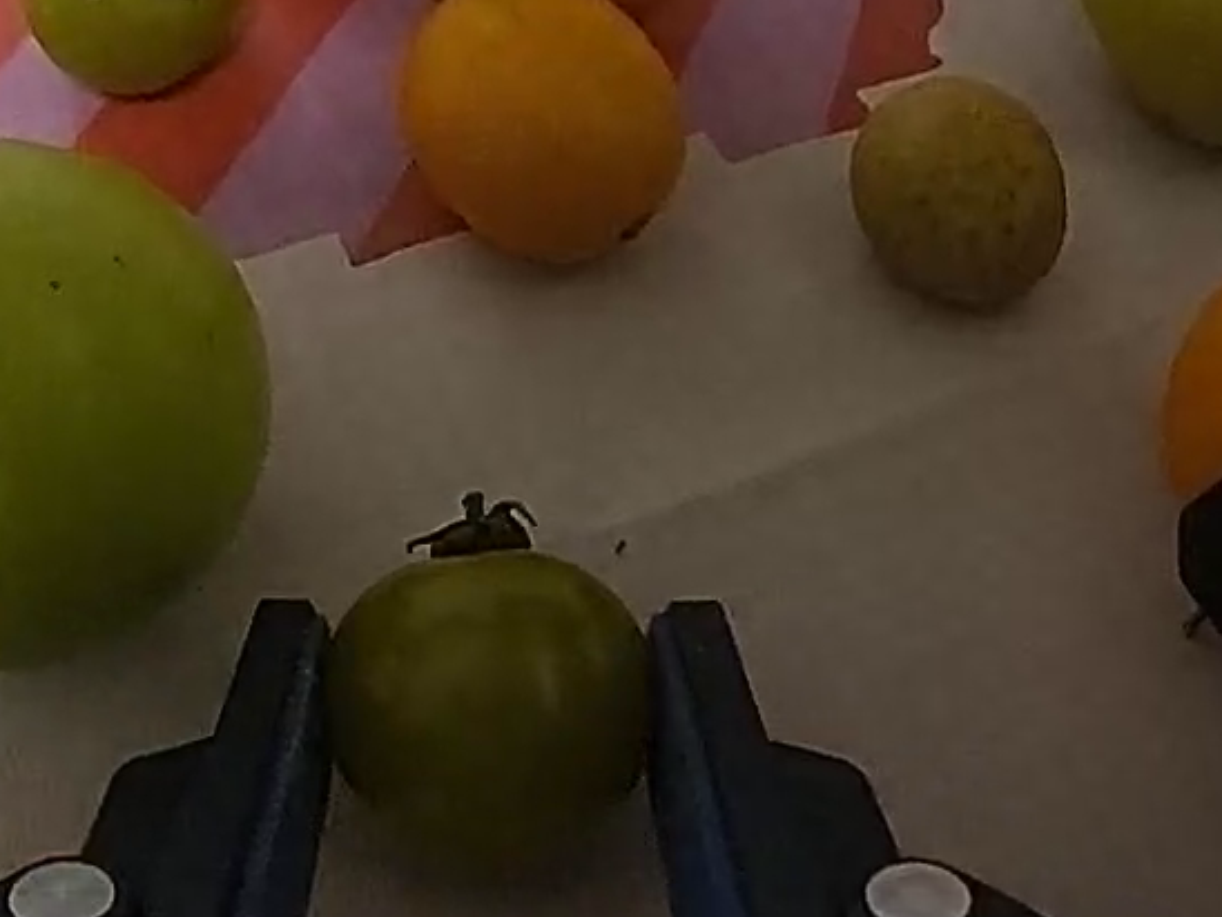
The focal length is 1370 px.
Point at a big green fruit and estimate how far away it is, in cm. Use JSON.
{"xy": [1, 353], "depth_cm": 10.7}
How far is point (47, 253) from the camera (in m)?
0.11
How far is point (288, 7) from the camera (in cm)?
19.8
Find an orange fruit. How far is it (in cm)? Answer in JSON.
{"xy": [545, 132], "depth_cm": 15.4}
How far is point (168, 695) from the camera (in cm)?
13.2
